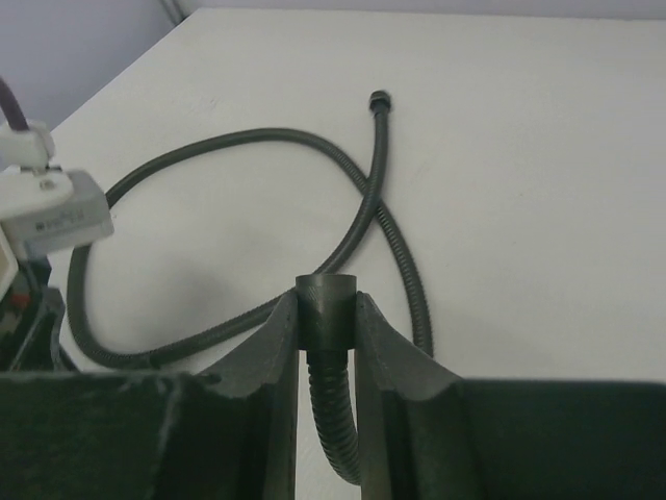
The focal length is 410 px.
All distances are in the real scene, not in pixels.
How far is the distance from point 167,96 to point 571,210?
0.557m

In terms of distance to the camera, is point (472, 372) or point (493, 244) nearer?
point (472, 372)

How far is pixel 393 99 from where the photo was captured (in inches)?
17.46

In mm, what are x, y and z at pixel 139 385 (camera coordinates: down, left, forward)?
(11, 17, 34)

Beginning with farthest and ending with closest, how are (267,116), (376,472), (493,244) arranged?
(267,116) > (493,244) > (376,472)

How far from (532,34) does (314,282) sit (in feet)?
1.497

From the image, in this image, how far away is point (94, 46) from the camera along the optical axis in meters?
0.714

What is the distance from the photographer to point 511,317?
27.1 cm

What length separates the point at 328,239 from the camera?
1.161 feet

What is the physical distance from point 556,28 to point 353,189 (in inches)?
11.64

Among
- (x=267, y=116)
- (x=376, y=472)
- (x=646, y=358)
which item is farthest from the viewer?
(x=267, y=116)

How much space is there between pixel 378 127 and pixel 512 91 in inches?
5.42

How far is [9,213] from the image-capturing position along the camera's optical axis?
0.169m

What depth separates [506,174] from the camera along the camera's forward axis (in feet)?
1.121

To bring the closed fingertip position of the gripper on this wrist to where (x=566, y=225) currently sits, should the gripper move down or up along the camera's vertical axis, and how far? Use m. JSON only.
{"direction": "up", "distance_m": 0.040}

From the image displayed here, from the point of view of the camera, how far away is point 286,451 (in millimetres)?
69

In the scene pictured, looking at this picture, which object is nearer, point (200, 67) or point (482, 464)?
point (482, 464)

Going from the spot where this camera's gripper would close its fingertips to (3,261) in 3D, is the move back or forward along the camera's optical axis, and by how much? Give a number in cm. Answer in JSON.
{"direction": "forward", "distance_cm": 2.6}

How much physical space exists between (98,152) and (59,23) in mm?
291

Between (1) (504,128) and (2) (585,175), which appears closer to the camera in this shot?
(2) (585,175)

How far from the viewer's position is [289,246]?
0.361 metres

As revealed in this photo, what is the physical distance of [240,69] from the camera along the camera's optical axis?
58.1cm

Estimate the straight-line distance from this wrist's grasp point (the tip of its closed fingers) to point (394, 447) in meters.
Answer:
0.096

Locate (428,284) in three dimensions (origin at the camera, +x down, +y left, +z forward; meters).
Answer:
(0.022, -0.070, 0.302)

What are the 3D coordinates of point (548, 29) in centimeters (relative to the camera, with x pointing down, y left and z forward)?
(-24.7, -23.5, 44.0)

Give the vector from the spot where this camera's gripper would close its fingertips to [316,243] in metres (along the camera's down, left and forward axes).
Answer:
(-0.028, 0.013, 0.206)

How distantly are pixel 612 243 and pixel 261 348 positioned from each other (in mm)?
284
